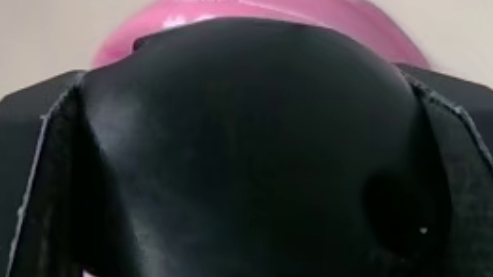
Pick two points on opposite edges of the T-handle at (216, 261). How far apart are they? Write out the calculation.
Actual size ≈ 3.4 cm
Opposite edges: (85, 261), (418, 261)
Size in the image = 418 − 85 = 333 px
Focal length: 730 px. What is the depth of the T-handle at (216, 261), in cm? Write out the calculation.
Distance from the camera = focal length × actual size / size in the image = 730 × 3.4 / 333 = 7.5 cm
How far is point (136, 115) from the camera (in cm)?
7.9
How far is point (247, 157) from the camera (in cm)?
7.3
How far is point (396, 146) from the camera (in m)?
0.08
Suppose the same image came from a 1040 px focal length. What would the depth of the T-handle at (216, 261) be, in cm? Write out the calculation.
Distance from the camera = focal length × actual size / size in the image = 1040 × 3.4 / 333 = 10.6 cm
